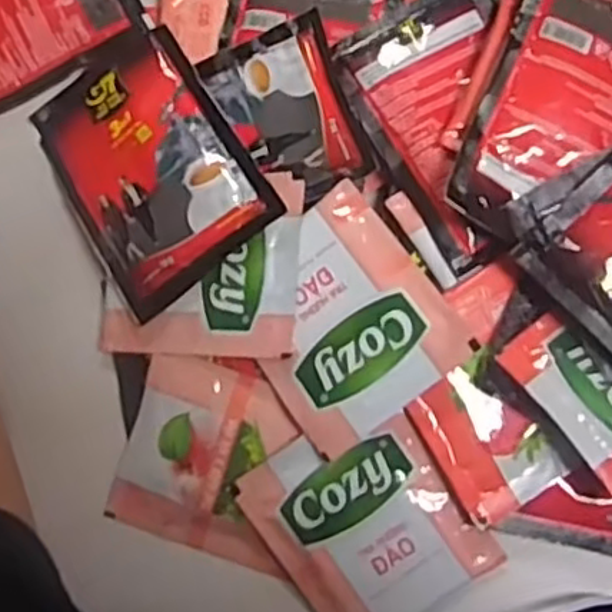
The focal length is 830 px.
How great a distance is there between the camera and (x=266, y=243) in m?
0.290

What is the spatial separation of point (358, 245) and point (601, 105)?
0.325 ft

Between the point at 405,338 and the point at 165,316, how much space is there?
0.283 ft

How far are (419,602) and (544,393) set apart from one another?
83 millimetres

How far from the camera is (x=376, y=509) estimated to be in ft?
0.942

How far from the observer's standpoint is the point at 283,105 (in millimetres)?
297

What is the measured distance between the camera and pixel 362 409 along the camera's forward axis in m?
0.281

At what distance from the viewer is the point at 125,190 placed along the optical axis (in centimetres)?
30.2

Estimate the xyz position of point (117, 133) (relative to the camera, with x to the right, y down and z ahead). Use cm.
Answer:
(-7.0, -6.4, 30.6)

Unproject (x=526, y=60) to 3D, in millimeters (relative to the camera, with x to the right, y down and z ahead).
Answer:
(77, -86, 287)

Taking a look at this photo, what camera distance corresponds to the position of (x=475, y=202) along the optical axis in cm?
27.9

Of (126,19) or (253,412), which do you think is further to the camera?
(126,19)

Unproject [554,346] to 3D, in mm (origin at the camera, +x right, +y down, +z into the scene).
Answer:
(85, 14, 283)

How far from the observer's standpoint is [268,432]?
29.2 cm

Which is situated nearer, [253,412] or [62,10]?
[253,412]

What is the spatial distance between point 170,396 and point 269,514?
5.4cm

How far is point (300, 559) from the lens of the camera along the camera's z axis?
288mm

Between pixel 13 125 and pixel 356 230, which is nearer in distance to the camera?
pixel 356 230

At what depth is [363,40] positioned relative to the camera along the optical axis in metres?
0.302

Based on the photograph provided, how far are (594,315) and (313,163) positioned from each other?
0.109m

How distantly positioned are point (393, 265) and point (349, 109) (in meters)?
0.060
